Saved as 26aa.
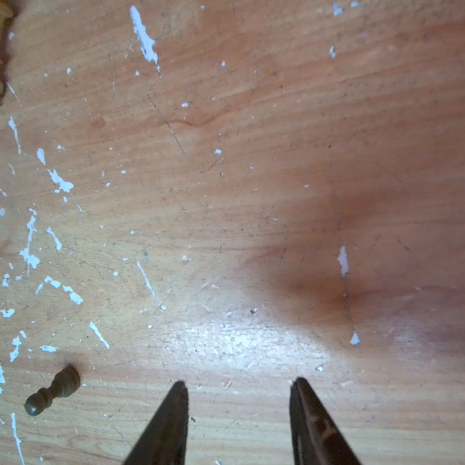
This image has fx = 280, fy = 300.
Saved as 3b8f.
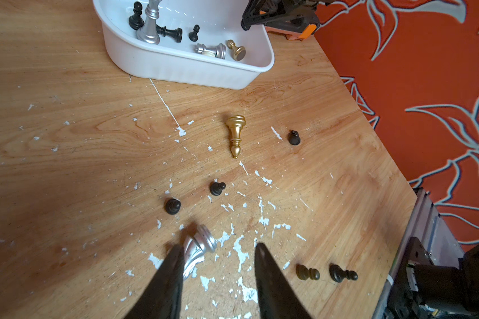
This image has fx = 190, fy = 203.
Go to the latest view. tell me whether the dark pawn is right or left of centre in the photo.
left
